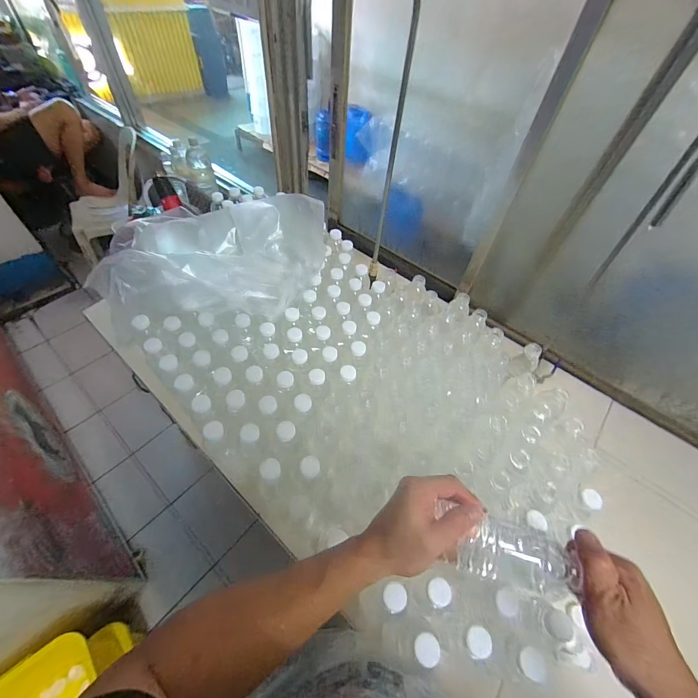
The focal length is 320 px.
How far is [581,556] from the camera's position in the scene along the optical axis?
302 millimetres

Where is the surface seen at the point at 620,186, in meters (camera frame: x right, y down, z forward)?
(0.511, -0.307, 0.595)

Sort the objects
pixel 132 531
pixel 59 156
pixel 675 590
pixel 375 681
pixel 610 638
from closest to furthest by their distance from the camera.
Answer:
pixel 610 638, pixel 375 681, pixel 675 590, pixel 132 531, pixel 59 156

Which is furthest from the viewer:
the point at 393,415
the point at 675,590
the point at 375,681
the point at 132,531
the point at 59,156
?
the point at 59,156

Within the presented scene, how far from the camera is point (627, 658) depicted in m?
0.26

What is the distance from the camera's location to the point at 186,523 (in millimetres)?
1329

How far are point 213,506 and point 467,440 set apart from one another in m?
1.21

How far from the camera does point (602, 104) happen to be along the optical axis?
0.57 meters

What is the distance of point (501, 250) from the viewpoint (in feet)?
2.70

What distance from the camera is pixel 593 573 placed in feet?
0.95

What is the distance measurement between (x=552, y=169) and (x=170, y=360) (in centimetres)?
87.2

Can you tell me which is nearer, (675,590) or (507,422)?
(507,422)

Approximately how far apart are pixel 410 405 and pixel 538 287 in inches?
19.86

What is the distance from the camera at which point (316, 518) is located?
1.639 feet

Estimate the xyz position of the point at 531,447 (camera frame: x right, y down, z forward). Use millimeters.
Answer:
(325, 175, 564)

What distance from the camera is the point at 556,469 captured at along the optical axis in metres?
0.54

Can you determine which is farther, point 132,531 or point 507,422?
point 132,531

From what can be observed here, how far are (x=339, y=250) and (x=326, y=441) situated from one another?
566 millimetres

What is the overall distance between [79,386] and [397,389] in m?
1.86

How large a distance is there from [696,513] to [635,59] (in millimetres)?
895

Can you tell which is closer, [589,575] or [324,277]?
[589,575]

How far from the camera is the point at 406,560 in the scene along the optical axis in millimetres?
301

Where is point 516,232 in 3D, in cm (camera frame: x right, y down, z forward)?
(41.3, -28.7, 78.0)
